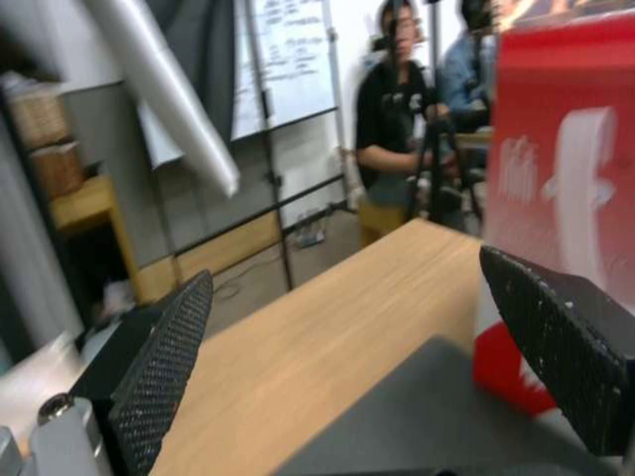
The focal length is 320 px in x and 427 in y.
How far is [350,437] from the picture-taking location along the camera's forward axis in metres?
0.352

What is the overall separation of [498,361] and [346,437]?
0.177 meters

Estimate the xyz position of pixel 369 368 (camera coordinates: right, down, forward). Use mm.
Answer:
(67, 124, 425)

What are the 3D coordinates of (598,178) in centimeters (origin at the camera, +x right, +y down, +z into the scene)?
(19.4, -3.4, 22.3)

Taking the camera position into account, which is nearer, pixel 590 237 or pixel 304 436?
pixel 590 237

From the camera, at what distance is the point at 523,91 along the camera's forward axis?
270 millimetres

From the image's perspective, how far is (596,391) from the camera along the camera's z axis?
64mm

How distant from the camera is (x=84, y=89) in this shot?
1.825 metres

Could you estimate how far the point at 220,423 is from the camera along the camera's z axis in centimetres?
38.1

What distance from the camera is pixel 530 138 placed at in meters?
0.270

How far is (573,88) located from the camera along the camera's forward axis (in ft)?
0.764

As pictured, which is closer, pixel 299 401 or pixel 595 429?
pixel 595 429

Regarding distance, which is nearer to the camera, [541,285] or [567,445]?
[541,285]

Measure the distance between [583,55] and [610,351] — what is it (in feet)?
0.780

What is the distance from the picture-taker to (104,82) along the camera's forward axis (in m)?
1.865

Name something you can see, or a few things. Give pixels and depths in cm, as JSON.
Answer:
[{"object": "takeout bag", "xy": [562, 166], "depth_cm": 24.3}]

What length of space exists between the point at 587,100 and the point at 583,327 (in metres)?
0.225
